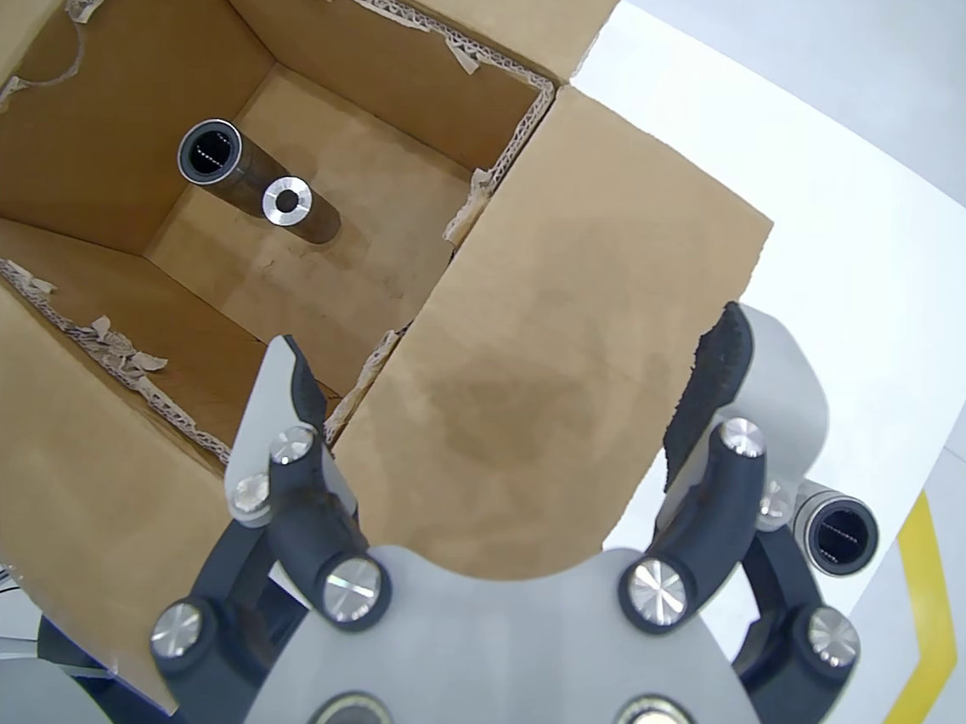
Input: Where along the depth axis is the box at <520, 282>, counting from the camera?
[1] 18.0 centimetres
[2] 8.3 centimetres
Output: 1
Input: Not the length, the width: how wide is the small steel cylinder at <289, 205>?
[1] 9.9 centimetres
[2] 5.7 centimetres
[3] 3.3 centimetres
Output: 3
